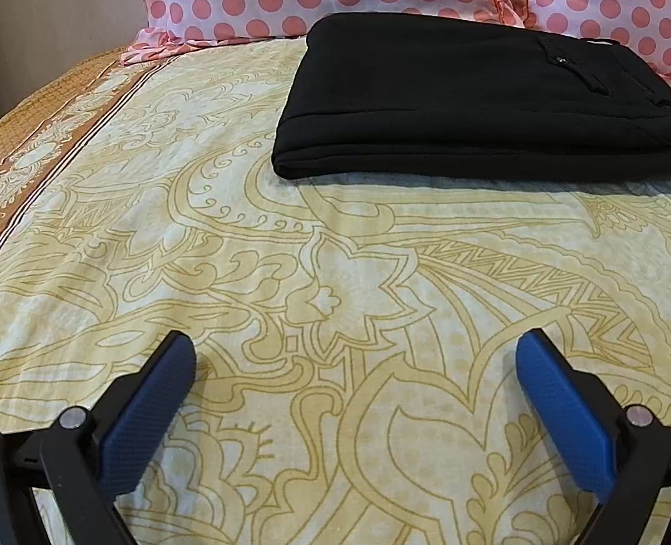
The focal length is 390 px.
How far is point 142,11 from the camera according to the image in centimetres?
46.0

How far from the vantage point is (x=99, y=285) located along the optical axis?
140 millimetres

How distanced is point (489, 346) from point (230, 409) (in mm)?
83

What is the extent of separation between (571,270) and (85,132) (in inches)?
13.48

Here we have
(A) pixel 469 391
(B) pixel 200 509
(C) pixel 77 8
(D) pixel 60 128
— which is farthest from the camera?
(C) pixel 77 8

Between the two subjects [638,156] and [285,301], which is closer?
[285,301]

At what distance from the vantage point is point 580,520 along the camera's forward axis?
74mm

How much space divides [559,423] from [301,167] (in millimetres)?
150

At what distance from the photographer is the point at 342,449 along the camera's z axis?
0.10m

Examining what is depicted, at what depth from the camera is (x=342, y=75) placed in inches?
8.47

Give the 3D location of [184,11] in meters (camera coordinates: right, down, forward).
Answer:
(-0.192, -0.311, 0.365)

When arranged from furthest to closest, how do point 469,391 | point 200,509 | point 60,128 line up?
point 60,128 → point 469,391 → point 200,509

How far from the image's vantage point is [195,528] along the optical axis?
8.2cm

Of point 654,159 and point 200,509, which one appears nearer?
point 200,509

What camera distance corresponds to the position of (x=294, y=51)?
1.106 ft

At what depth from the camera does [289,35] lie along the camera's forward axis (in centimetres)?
38.0

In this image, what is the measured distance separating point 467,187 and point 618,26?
15.66 inches

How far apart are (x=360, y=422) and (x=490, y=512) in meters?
0.04

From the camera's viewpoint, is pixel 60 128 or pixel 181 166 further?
pixel 60 128

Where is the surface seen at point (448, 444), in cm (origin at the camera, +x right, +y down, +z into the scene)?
(3.0, 4.9, 9.7)

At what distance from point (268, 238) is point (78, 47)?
2.232ft

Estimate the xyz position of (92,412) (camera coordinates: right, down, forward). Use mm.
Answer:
(-57, 34, 73)

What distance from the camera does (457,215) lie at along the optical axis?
0.523 feet
